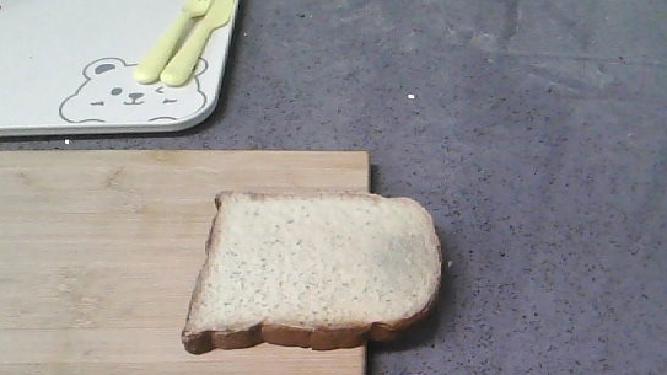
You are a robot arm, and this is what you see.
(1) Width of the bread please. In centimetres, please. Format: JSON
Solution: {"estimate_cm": 13.5}
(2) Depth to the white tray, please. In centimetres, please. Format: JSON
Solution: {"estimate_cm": 55.0}
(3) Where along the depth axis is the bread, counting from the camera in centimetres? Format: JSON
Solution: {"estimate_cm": 34.3}
